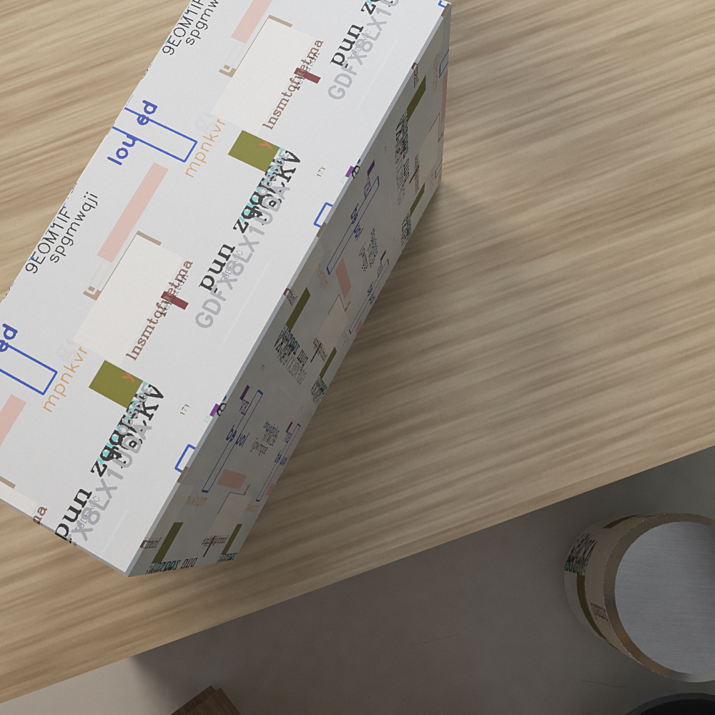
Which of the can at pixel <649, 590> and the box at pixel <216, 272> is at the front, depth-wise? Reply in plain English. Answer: Should be the box.
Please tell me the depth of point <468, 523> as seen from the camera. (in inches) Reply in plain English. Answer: 10.4 inches or so.
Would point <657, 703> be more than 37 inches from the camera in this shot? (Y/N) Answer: N
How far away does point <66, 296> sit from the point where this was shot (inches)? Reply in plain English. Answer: Its depth is about 7.2 inches.
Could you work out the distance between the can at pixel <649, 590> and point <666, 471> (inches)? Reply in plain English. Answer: Estimated: 5.3 inches.
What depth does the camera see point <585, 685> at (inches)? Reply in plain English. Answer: Roughly 17.6 inches from the viewpoint.
